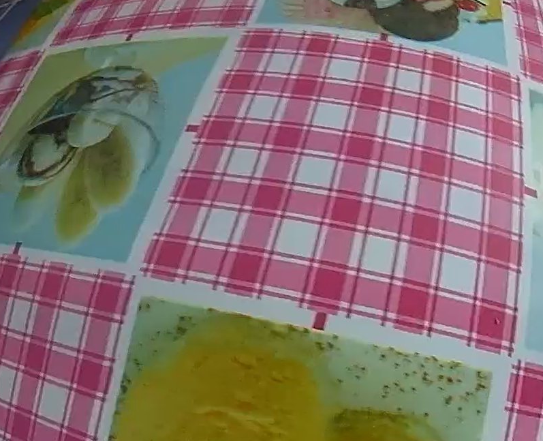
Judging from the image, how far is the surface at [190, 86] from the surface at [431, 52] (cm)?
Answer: 10.2 cm
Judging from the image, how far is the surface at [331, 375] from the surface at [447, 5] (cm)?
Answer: 18.4 cm
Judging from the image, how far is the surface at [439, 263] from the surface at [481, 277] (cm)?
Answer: 1.5 cm
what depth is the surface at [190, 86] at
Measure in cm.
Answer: 17.1 cm
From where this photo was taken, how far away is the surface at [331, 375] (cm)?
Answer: 11.2 cm
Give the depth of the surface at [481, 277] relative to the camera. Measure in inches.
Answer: 4.7 in
